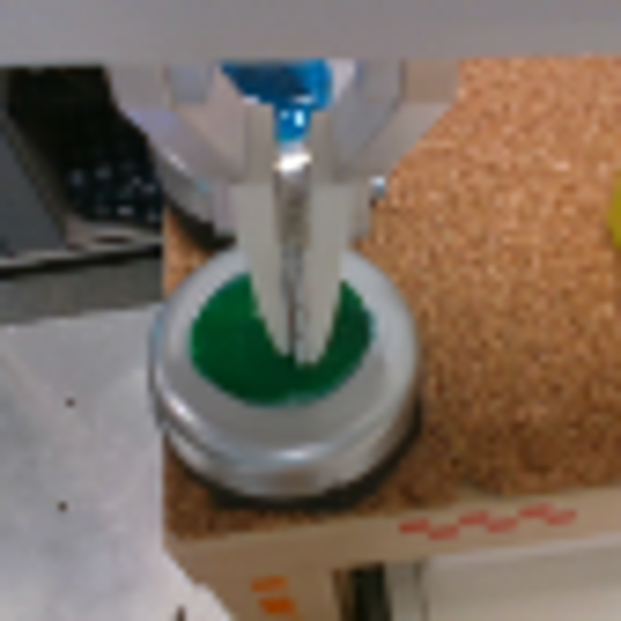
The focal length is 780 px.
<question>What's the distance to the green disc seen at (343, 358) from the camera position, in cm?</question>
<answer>17.7 centimetres</answer>
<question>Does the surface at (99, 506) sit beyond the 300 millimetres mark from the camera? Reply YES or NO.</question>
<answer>YES</answer>
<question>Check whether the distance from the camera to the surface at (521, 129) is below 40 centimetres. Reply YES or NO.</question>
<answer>YES</answer>
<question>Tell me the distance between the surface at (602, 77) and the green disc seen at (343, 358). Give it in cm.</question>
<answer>16.3 centimetres</answer>
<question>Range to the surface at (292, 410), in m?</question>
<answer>0.175 metres</answer>
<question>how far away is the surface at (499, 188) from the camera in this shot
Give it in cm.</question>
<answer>25.1 centimetres</answer>
